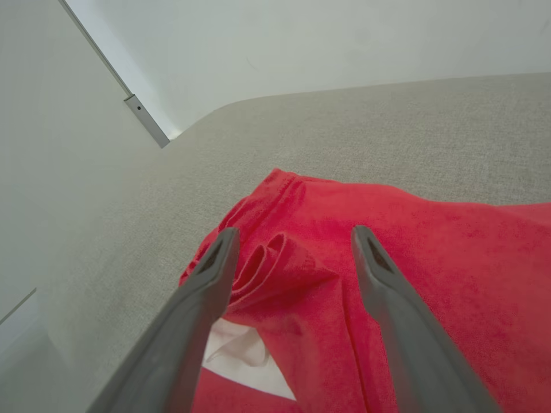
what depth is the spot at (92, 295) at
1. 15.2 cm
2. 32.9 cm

2. 32.9 cm

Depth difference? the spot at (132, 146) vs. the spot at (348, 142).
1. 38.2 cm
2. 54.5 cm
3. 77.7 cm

3. 77.7 cm

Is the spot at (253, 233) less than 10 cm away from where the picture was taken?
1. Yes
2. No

2. No

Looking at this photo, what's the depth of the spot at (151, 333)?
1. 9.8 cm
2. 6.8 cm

2. 6.8 cm

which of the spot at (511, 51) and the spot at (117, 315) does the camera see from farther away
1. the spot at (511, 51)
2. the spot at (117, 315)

1. the spot at (511, 51)

